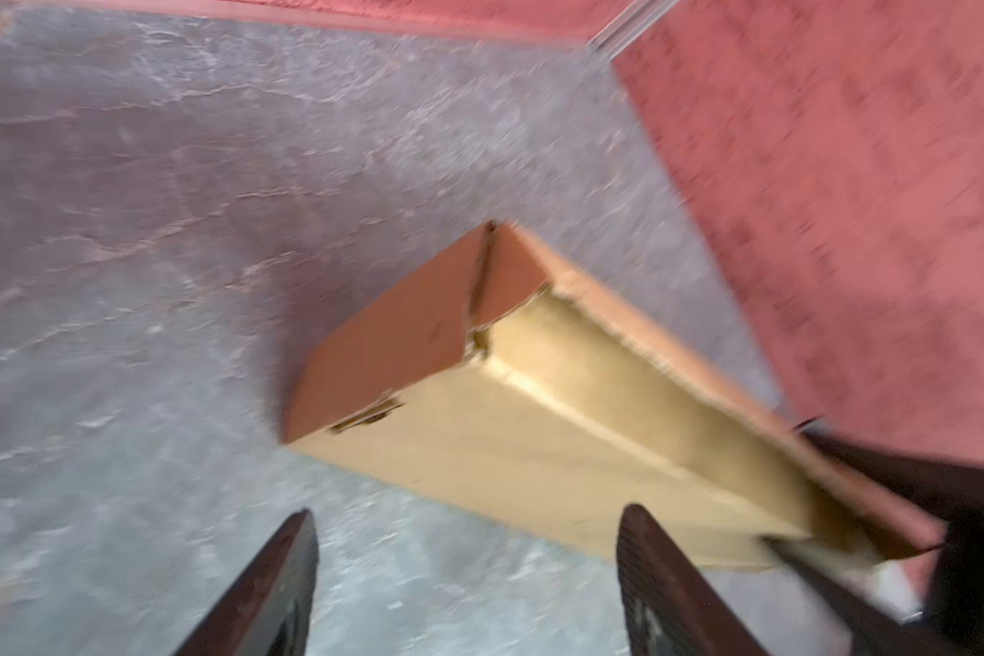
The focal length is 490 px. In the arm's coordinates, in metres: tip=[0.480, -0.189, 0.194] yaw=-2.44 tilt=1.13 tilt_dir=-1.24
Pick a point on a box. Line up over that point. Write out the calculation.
Box: pixel (528, 427)
Going straight down, the gripper lands at: (216, 560)
Error right in the image ~ 0.063 m
Error up in the image ~ 0.036 m
Image right, in the arm's axes = (cos(yaw), sin(yaw)) = (cos(-2.44), sin(-2.44)) = (-0.764, -0.645)
Image up, in the arm's axes = (-sin(yaw), cos(yaw)) = (0.645, -0.764)
Move = error right * image right + error up * image up = 0.063 * (-0.764, -0.645) + 0.036 * (0.645, -0.764) = (-0.025, -0.068) m
Target = tip + move = (0.480, -0.189) + (-0.025, -0.068) = (0.455, -0.257) m
Length of the move = sqrt((-0.025)**2 + (-0.068)**2) = 0.072 m
Lined up before the move (within 0.02 m)? 0.072 >= 0.02, so no
